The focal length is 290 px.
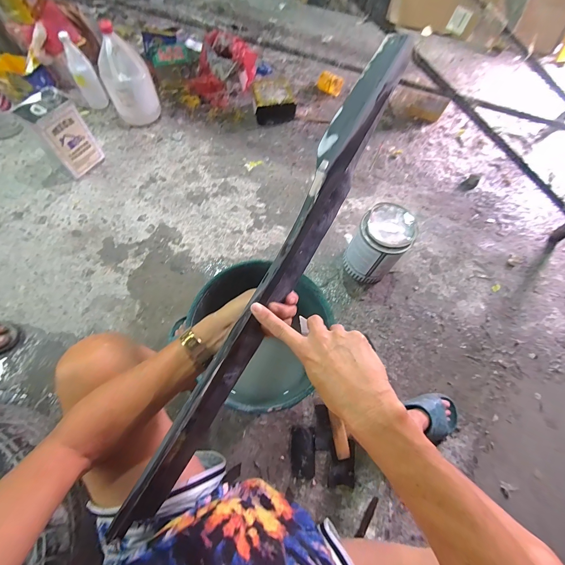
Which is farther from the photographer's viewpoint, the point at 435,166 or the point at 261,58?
the point at 261,58

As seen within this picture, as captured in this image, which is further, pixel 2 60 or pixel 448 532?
pixel 2 60

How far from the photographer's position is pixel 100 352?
40.4 cm

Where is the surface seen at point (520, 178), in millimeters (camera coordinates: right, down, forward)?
(1027, -449, 1234)

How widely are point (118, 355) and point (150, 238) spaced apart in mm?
684

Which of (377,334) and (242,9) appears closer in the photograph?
(377,334)

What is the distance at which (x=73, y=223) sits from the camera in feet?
3.299

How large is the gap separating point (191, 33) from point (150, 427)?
6.018 feet

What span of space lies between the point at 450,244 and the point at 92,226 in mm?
1299

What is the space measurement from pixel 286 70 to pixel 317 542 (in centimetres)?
176.0

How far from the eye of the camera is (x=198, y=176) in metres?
1.132

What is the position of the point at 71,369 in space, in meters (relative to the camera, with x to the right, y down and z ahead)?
(-0.284, 0.117, 0.385)

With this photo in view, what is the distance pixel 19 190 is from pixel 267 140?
3.156 ft

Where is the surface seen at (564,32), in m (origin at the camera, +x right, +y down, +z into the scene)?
(1.495, -1.329, 1.521)

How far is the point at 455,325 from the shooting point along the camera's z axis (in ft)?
3.146

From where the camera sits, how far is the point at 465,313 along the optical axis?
38.24 inches

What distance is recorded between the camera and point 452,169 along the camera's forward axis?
121.3 cm

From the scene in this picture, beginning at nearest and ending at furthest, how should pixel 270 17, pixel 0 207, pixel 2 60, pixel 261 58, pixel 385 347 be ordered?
pixel 385 347, pixel 0 207, pixel 2 60, pixel 261 58, pixel 270 17

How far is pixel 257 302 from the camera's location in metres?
0.354

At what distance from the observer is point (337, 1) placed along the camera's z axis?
5.342 ft

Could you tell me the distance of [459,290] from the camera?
1001 mm

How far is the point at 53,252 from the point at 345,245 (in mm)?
997

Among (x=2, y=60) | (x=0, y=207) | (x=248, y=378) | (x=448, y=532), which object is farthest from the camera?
(x=2, y=60)
